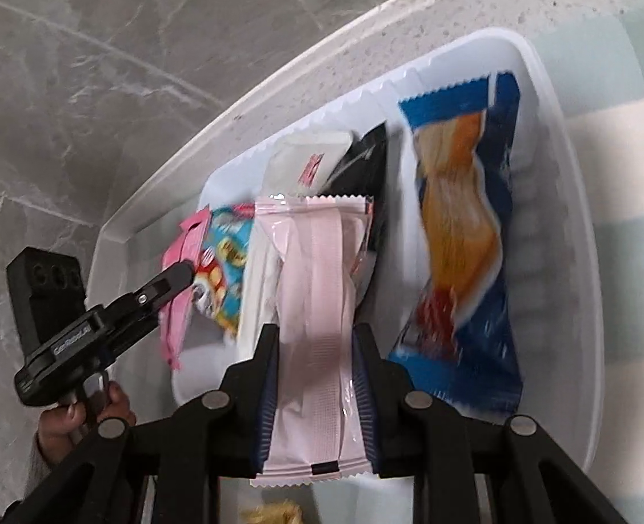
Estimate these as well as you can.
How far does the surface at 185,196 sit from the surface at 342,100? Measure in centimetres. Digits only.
24.1
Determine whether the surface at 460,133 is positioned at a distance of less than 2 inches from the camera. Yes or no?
No.
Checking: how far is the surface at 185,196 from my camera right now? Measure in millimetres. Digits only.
366
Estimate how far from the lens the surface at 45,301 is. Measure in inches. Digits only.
8.3
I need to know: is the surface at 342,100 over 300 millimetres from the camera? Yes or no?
No.
